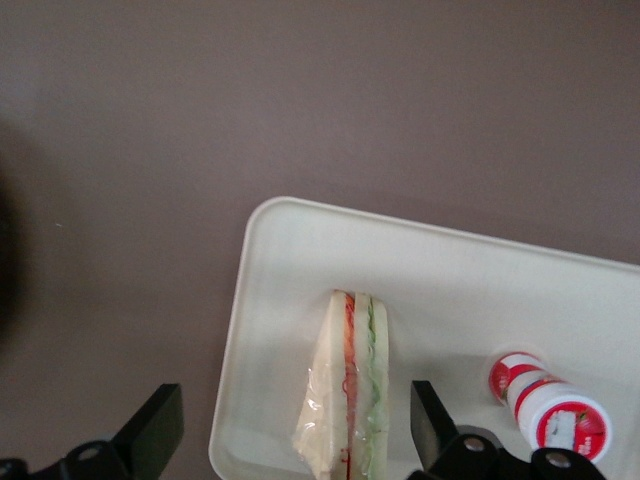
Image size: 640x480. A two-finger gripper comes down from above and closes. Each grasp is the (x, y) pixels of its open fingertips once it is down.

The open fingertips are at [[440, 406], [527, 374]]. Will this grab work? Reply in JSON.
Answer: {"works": false, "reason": "finger_hits_object"}

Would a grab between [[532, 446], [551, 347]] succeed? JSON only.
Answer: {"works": true}

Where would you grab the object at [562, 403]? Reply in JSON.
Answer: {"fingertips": [[488, 403], [603, 397]]}

